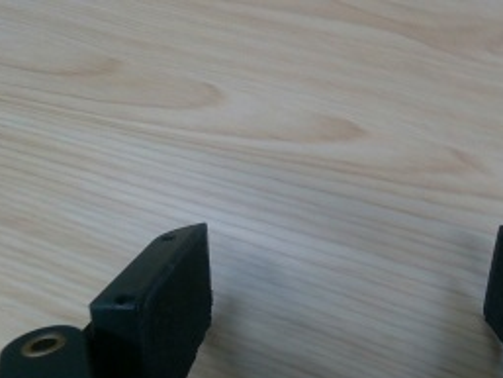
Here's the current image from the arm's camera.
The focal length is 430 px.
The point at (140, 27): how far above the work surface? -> About 0.000 metres
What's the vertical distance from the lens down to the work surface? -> About 0.104 metres
